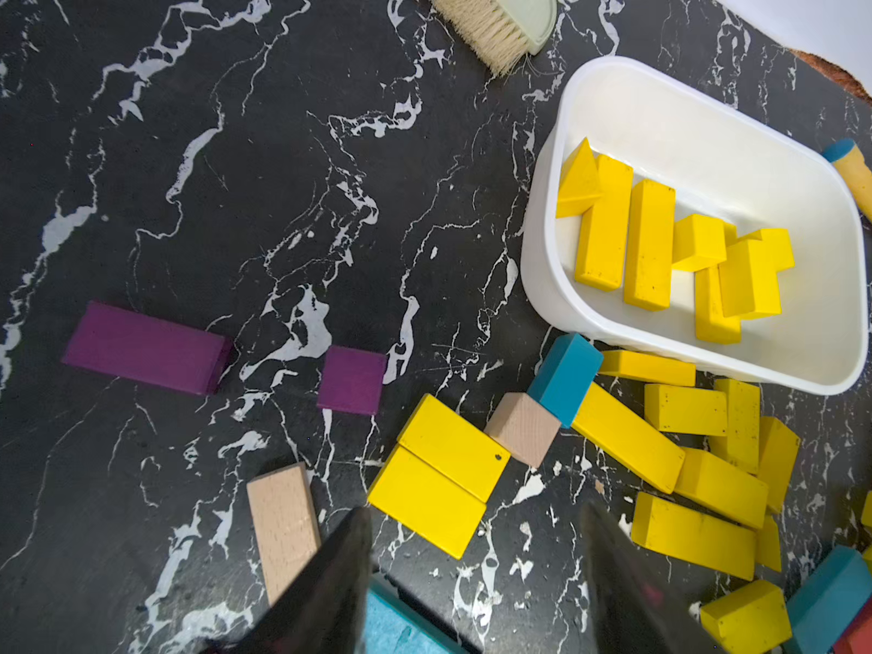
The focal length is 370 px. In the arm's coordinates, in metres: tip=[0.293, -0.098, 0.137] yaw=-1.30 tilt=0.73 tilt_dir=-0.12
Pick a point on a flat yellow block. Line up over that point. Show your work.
Flat yellow block: at (437, 476)
Spot straight below the gripper: (415, 459)
Error right in the picture ≈ 0.013 m
Error up in the picture ≈ -0.009 m
Picture right, in the arm's axes = (cos(yaw), sin(yaw)) = (cos(-1.30), sin(-1.30)) = (0.267, -0.964)
Picture up, in the arm's axes = (-sin(yaw), cos(yaw)) = (0.964, 0.267)
Move = error right · picture right + error up · picture up = 0.013 · (0.267, -0.964) + (-0.009) · (0.964, 0.267) = (-0.005, -0.015) m
New position = tip + move = (0.293, -0.098) + (-0.005, -0.015) = (0.288, -0.113) m
Distance to move = √((-0.005)² + (-0.015)²) = 0.016 m
Lined up already (within 0.02 m)? 0.016 < 0.02, so yes
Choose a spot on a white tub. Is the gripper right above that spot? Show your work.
White tub: at (704, 141)
Spot straight below the gripper: (415, 459)
Error right in the picture ≈ 0.194 m
Error up in the picture ≈ 0.196 m
Picture right, in the arm's axes = (cos(yaw), sin(yaw)) = (cos(-1.30), sin(-1.30)) = (0.267, -0.964)
Picture up, in the arm's axes = (-sin(yaw), cos(yaw)) = (0.964, 0.267)
Move = error right · picture right + error up · picture up = 0.194 · (0.267, -0.964) + 0.196 · (0.964, 0.267) = (0.241, -0.135) m
New position = tip + move = (0.293, -0.098) + (0.241, -0.135) = (0.534, -0.233) m
Distance to move = √(0.241² + (-0.135)²) = 0.276 m
Lined up (within 0.02 m)? 0.276 ≥ 0.02, so no
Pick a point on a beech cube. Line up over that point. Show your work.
Beech cube: at (522, 431)
Spot straight below the gripper: (415, 459)
Error right in the picture ≈ 0.058 m
Error up in the picture ≈ 0.013 m
Picture right, in the arm's axes = (cos(yaw), sin(yaw)) = (cos(-1.30), sin(-1.30)) = (0.267, -0.964)
Picture up, in the arm's axes = (-sin(yaw), cos(yaw)) = (0.964, 0.267)
Move = error right · picture right + error up · picture up = 0.058 · (0.267, -0.964) + 0.013 · (0.964, 0.267) = (0.028, -0.052) m
New position = tip + move = (0.293, -0.098) + (0.028, -0.052) = (0.321, -0.150) m
Distance to move = √(0.028² + (-0.052)²) = 0.059 m
Lined up already (within 0.02 m)? 0.059 ≥ 0.02, so no
